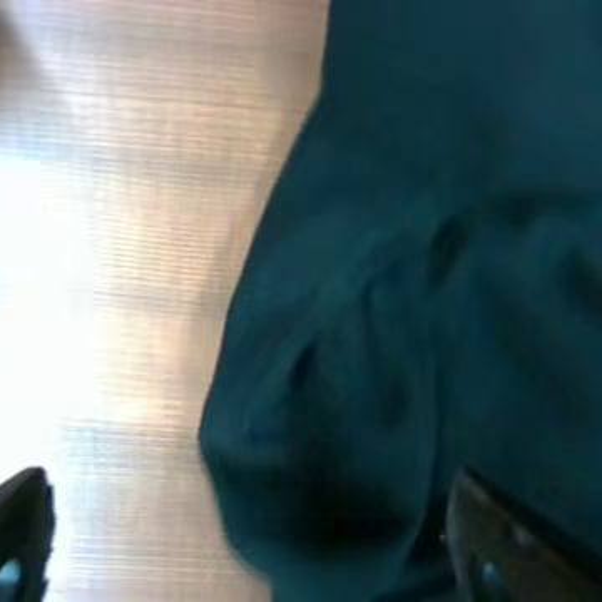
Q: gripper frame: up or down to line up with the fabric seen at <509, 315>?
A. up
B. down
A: B
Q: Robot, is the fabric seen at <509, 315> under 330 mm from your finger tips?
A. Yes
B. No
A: A
